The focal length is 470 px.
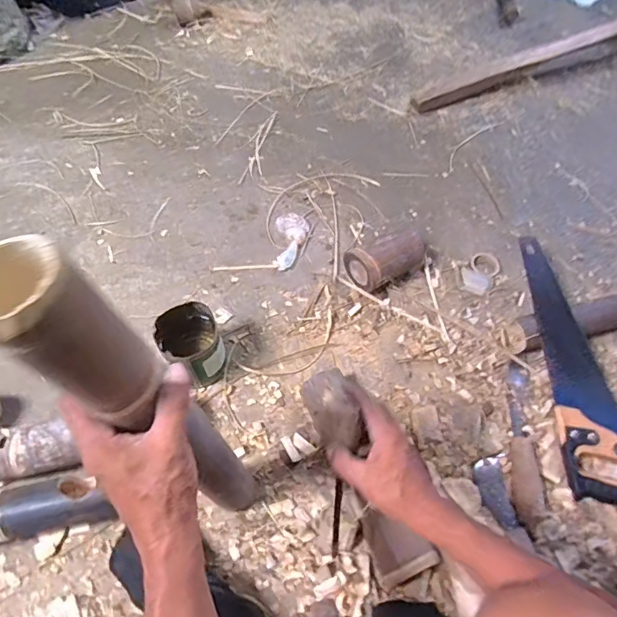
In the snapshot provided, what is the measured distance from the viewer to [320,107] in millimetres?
1187

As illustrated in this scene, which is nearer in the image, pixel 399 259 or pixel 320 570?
pixel 320 570

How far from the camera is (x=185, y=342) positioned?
77.5 centimetres

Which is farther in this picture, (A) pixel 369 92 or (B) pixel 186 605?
(A) pixel 369 92

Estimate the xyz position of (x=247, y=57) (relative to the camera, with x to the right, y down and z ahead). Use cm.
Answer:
(-16.6, -68.8, 128.1)

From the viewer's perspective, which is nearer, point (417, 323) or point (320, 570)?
point (320, 570)

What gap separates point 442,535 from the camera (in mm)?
447

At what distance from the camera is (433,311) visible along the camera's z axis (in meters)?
0.870

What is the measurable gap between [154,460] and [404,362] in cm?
55.3

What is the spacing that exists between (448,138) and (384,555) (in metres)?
0.937

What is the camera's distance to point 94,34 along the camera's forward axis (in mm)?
1328

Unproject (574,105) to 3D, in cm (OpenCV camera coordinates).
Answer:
(66.9, -51.2, 117.6)

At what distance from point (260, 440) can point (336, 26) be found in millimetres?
1217

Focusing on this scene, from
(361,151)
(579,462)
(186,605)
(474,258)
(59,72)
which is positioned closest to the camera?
(186,605)

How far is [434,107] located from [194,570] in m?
1.173

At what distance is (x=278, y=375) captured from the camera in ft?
2.661

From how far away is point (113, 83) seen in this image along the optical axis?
3.968ft

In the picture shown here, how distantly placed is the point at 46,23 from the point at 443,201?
123.0 cm

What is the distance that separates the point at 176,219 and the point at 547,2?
1373mm

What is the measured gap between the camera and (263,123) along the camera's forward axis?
1.153m

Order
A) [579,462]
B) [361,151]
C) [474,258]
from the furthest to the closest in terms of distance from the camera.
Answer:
[361,151] > [474,258] > [579,462]

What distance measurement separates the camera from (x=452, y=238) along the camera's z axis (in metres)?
0.976

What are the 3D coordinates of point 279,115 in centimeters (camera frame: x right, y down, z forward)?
(-7.3, -48.3, 116.8)
